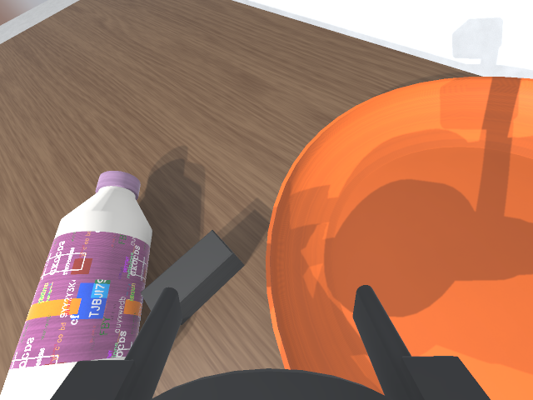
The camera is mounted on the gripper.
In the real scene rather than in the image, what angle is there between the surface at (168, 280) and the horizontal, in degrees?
0 deg
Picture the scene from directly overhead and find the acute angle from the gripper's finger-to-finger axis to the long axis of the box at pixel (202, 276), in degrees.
42 deg
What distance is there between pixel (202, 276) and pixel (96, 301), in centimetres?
6cm
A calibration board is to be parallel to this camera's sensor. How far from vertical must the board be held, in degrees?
60 deg
